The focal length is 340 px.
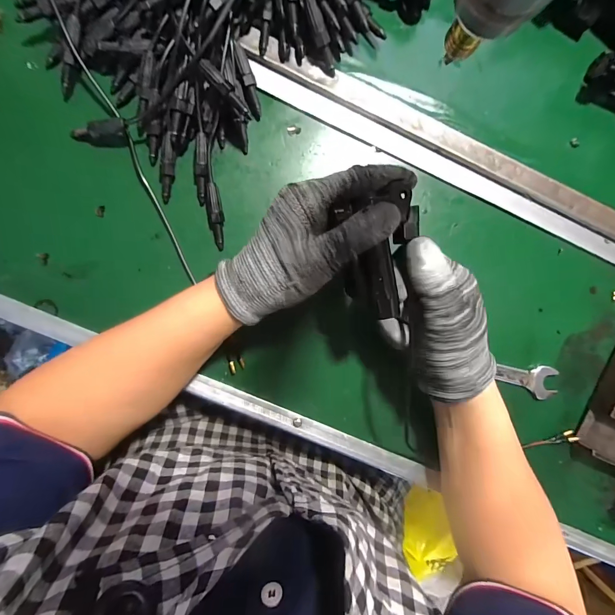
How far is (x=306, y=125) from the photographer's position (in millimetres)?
299

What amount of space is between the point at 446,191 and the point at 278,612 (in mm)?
328

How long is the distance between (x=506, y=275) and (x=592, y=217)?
87 mm

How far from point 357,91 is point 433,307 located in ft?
0.666

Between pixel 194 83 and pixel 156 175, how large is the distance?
7.8cm

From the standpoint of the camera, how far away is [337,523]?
182 millimetres

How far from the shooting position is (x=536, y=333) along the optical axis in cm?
32.7

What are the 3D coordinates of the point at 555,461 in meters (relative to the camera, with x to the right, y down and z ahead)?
(0.238, 0.148, 0.327)

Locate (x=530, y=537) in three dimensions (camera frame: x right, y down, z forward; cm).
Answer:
(16.5, 17.0, 25.2)

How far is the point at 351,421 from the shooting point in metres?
0.320

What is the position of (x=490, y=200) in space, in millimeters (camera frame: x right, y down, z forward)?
(167, -97, 310)

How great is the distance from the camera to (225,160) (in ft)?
0.973

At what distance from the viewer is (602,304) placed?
327mm

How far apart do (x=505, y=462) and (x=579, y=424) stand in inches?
5.23

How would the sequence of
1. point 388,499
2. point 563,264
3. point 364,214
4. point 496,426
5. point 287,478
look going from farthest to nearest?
1. point 388,499
2. point 563,264
3. point 496,426
4. point 287,478
5. point 364,214

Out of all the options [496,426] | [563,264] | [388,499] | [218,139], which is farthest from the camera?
[388,499]

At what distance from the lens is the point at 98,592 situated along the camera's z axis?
0.139 m

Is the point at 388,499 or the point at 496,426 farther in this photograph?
the point at 388,499

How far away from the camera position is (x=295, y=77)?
28.8 centimetres

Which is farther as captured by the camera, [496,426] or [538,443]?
[538,443]

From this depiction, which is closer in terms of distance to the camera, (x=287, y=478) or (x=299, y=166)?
(x=287, y=478)

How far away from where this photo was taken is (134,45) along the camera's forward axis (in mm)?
259

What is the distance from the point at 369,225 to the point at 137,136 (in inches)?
8.77
